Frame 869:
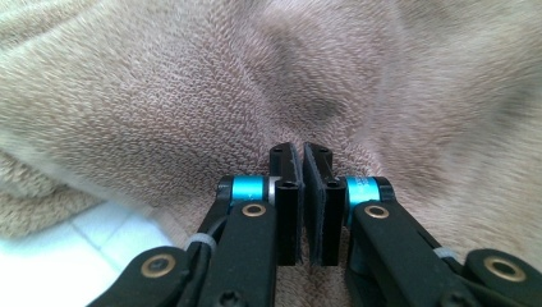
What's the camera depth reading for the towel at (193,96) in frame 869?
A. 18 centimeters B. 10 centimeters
B.
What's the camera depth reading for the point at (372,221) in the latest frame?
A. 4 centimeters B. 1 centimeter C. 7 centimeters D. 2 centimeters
C.
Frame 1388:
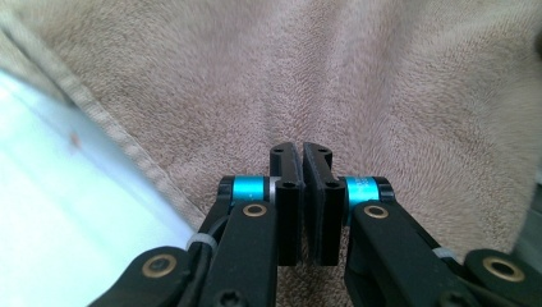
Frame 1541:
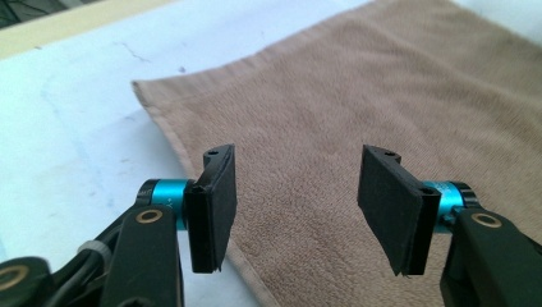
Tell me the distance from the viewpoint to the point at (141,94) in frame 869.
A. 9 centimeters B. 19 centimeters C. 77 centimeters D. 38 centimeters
A.
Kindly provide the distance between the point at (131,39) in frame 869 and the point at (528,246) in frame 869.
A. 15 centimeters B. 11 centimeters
A.
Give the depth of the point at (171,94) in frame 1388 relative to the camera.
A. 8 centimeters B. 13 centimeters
B.
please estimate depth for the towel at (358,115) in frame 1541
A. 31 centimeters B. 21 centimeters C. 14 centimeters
B.
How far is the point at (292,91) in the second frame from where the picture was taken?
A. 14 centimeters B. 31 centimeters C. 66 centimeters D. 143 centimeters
A.
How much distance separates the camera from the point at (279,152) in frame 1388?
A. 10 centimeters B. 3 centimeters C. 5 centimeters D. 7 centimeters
A.
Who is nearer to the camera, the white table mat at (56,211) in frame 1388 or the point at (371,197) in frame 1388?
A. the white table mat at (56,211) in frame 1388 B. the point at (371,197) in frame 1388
B.
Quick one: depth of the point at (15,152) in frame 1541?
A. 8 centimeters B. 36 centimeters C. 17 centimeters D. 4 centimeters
C.
